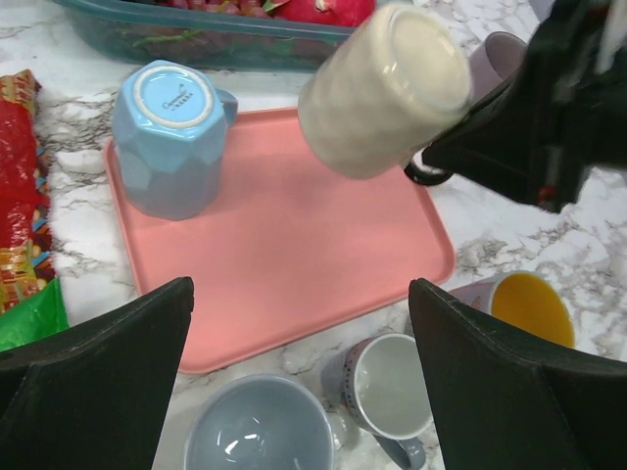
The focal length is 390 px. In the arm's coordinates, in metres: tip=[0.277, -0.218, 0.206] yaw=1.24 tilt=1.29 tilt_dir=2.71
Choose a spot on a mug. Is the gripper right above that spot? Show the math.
Mug: pixel (172, 119)
Where the gripper would land: (227, 346)
Offset right in the picture ≈ -0.061 m
Offset up in the picture ≈ 0.120 m
Picture right, in the arm's axes = (cos(yaw), sin(yaw)) = (cos(1.24), sin(1.24)) = (0.325, 0.946)
Picture up, in the arm's axes = (-sin(yaw), cos(yaw)) = (-0.946, 0.325)
Move = offset right * picture right + offset up * picture up = -0.061 * (0.325, 0.946) + 0.120 * (-0.946, 0.325) = (-0.133, -0.019) m
New position = tip + move = (0.277, -0.218) + (-0.133, -0.019) = (0.144, -0.237) m
Distance to move = sqrt((-0.133)^2 + (-0.019)^2) = 0.134 m
Lined up (within 0.02 m)? 0.134 >= 0.02, so no
